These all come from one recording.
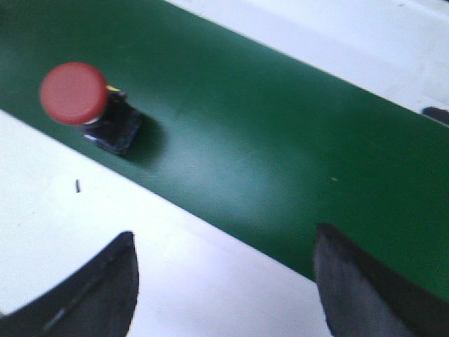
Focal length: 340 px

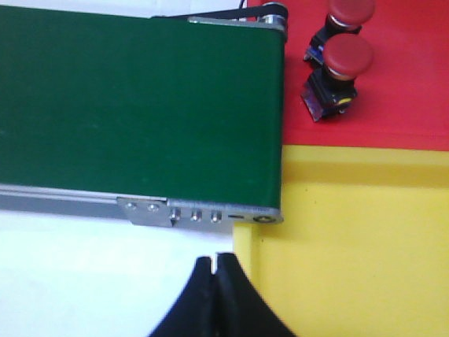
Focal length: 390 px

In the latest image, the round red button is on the right.
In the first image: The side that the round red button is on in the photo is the left.
